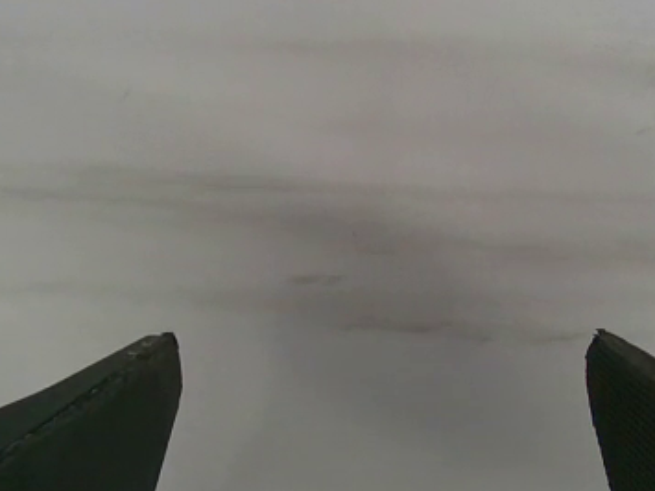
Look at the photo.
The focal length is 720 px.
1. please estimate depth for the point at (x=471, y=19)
10 inches
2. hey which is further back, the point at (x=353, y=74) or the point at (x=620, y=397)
the point at (x=353, y=74)
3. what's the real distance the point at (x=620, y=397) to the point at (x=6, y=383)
7 inches
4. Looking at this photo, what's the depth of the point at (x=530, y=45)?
10 inches
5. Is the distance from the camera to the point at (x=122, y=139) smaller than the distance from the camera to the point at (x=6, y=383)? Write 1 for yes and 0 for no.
0
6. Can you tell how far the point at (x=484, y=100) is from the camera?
10 inches
